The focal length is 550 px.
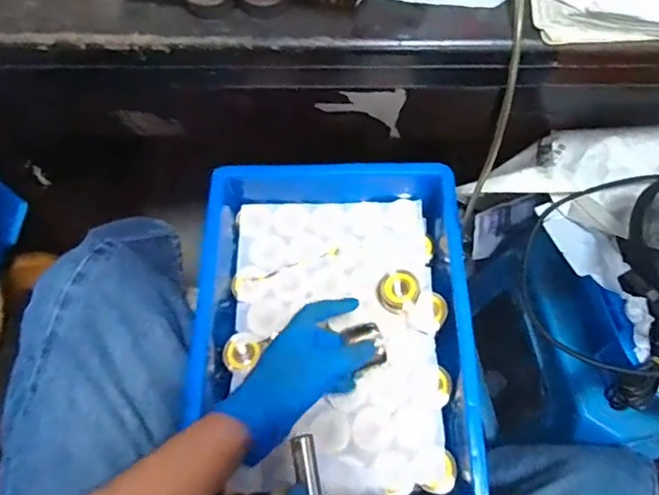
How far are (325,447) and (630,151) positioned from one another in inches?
17.95

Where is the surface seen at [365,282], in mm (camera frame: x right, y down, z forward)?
(42, 37, 607)

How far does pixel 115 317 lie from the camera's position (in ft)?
1.527

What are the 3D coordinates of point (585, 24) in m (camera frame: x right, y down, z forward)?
(0.202, -0.175, 0.398)

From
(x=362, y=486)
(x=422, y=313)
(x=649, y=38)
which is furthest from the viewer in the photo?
(x=422, y=313)

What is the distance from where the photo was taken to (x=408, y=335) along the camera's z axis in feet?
1.918

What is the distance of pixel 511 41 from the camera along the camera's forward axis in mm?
413

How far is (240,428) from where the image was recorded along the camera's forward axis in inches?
16.49

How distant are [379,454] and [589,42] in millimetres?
414

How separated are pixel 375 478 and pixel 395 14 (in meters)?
0.418

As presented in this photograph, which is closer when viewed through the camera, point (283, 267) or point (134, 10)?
point (134, 10)

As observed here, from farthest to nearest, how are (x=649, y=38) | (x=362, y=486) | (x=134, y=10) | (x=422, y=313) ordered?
1. (x=422, y=313)
2. (x=362, y=486)
3. (x=134, y=10)
4. (x=649, y=38)

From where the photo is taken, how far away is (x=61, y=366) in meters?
0.459

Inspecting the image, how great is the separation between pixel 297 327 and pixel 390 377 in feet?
0.445

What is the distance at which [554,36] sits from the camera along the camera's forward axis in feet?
1.334

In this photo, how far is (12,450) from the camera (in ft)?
1.500

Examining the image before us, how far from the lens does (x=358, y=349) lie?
47.0cm

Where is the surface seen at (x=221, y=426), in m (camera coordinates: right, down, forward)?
(-0.074, 0.126, 0.413)

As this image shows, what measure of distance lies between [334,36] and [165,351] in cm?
30.0

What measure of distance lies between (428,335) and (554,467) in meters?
0.188

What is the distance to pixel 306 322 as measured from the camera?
0.482 metres

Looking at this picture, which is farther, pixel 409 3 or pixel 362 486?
pixel 362 486

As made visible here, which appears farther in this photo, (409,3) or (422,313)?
(422,313)
